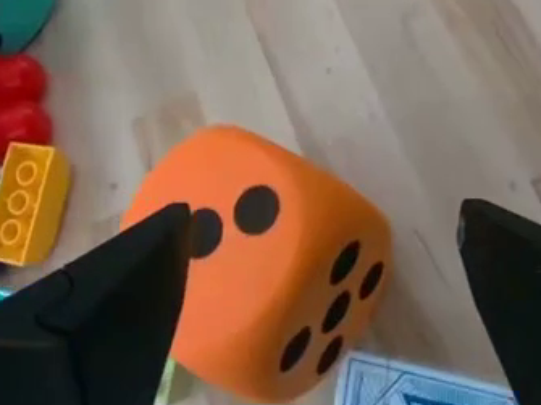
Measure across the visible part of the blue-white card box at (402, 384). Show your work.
Real span ≈ 6.3 cm
Endpoints: (336, 384), (494, 384)
Span in the image = 494 − 336 = 158 px
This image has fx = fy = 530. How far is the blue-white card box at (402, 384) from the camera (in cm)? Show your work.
Depth = focal length × real span ÷ span in the image = 530 × 6.3 ÷ 158 = 21.1 cm
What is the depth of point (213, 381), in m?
0.166
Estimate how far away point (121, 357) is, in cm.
7.1
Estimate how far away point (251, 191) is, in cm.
17.5
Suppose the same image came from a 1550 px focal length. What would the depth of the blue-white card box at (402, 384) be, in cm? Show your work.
Depth = focal length × real span ÷ span in the image = 1550 × 6.3 ÷ 158 = 61.8 cm
